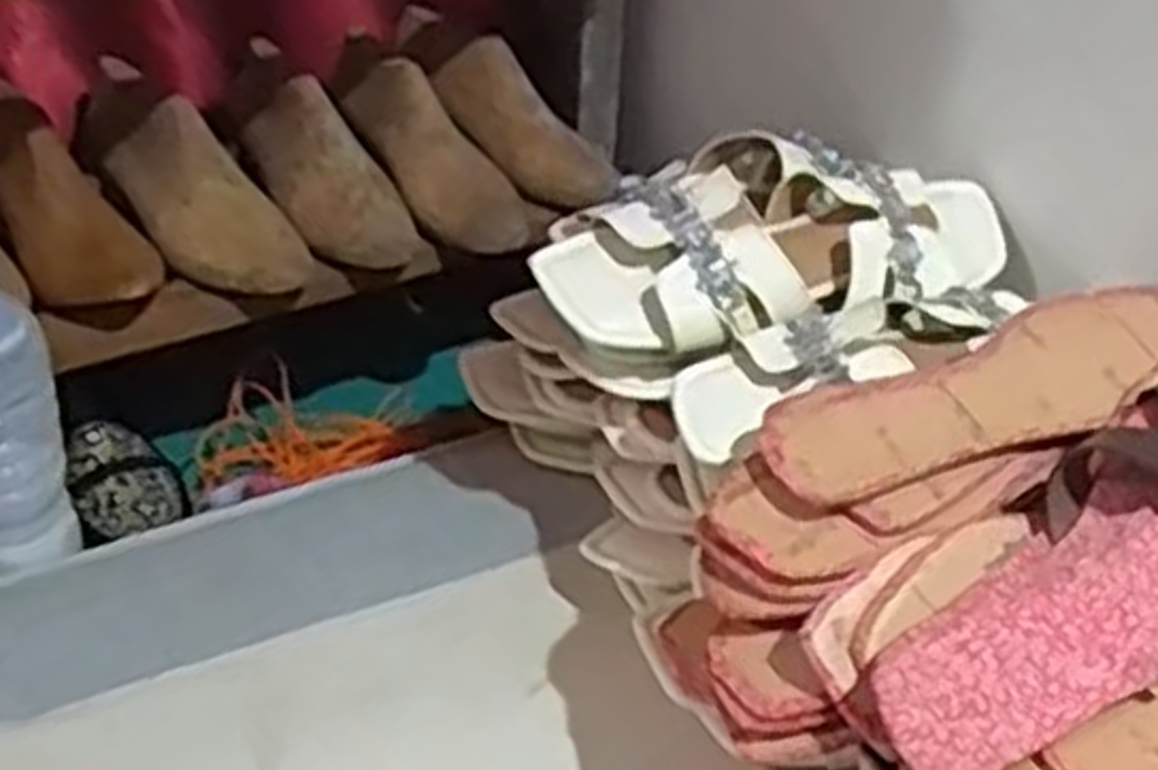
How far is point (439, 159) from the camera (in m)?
1.000
